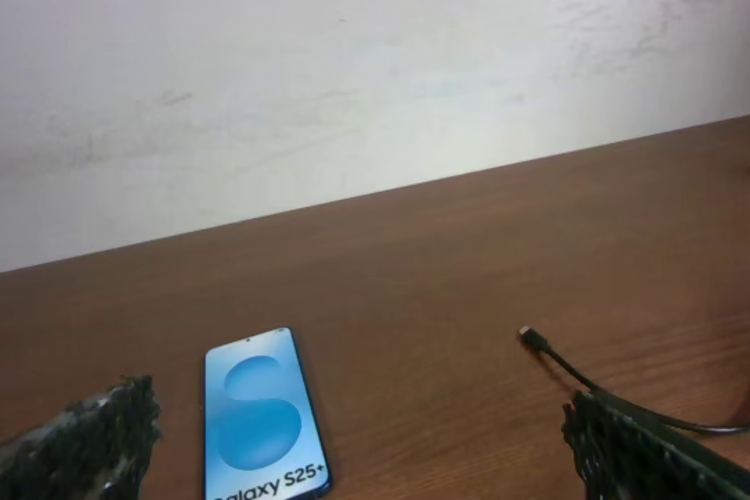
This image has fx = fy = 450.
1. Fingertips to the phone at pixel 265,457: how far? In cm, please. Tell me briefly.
Roughly 22.2 cm.
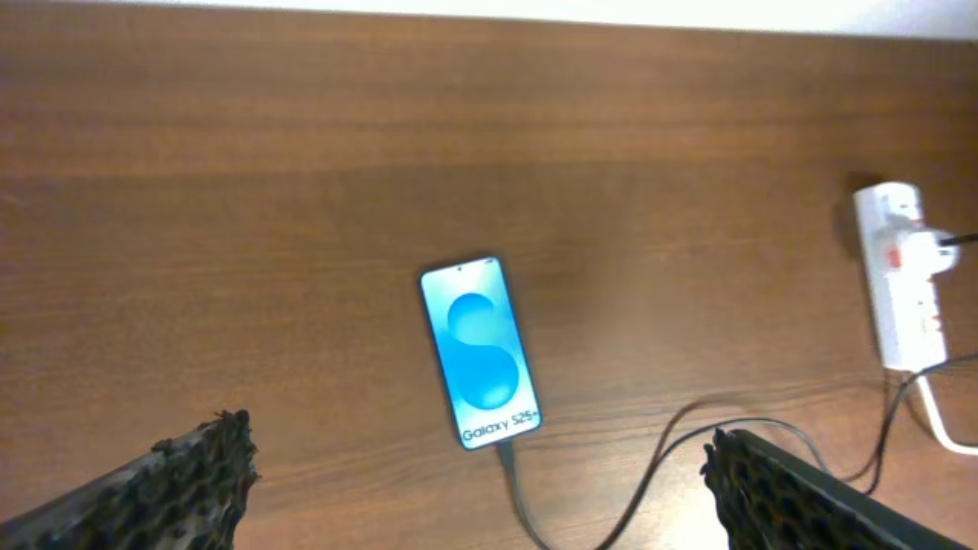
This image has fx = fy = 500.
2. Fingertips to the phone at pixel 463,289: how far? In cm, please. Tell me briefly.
Roughly 34.3 cm.
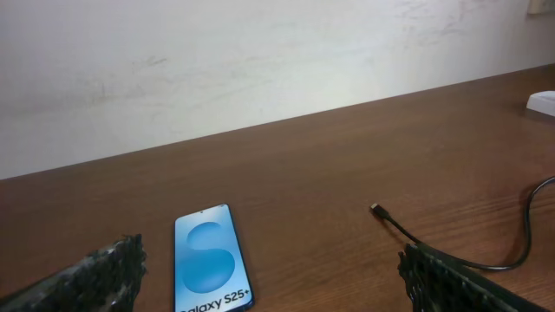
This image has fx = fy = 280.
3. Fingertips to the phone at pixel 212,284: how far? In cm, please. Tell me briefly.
Roughly 22.1 cm.
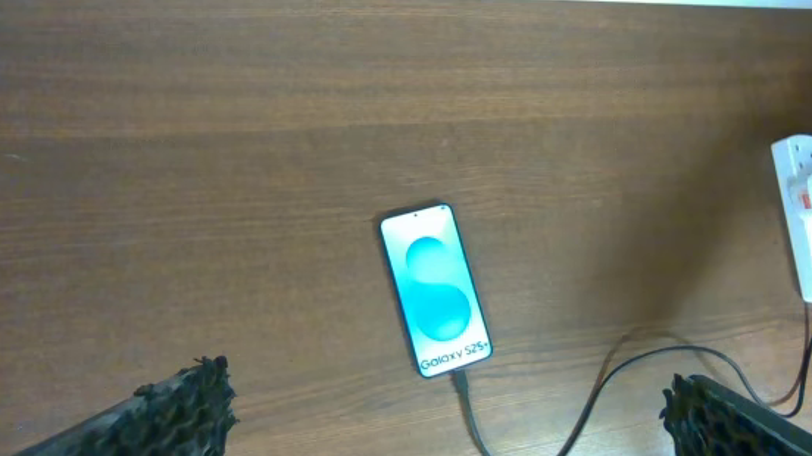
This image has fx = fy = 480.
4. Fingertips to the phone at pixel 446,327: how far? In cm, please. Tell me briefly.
Roughly 37.2 cm.
